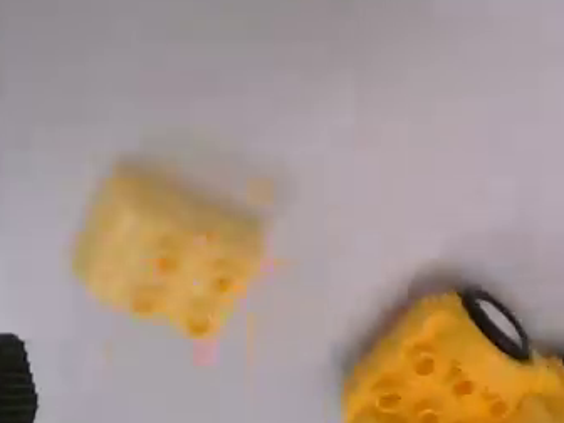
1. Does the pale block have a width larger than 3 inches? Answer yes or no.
No.
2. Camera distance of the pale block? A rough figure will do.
I'd say 6 inches.
